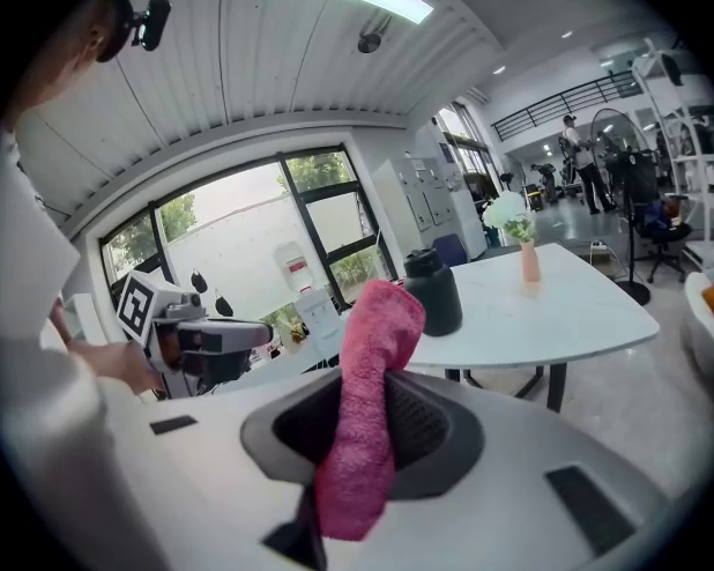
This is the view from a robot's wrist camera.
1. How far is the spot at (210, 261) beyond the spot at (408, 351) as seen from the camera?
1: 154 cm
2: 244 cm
1
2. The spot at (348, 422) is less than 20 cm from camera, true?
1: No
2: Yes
2
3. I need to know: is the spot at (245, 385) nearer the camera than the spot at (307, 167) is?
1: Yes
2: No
1
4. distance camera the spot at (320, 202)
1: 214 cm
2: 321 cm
1
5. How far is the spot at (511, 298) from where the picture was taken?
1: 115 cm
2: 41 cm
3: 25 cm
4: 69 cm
2
